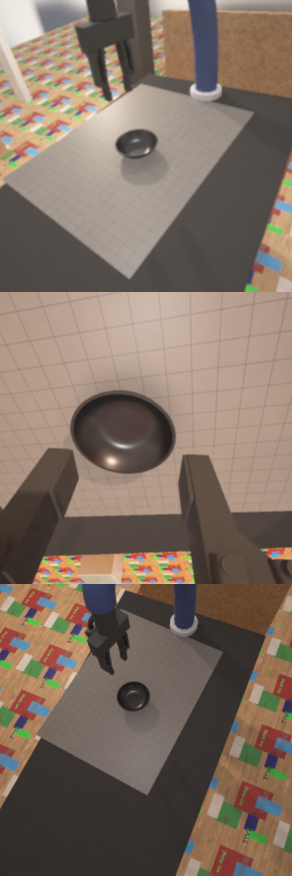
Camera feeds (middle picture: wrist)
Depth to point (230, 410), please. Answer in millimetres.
207 mm
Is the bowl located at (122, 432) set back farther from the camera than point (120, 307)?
Yes
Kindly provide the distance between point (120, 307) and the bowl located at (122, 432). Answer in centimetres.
11.6 cm
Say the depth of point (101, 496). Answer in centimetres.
30.6 cm
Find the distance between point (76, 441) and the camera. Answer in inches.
8.2 in
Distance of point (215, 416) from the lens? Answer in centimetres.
21.2 cm
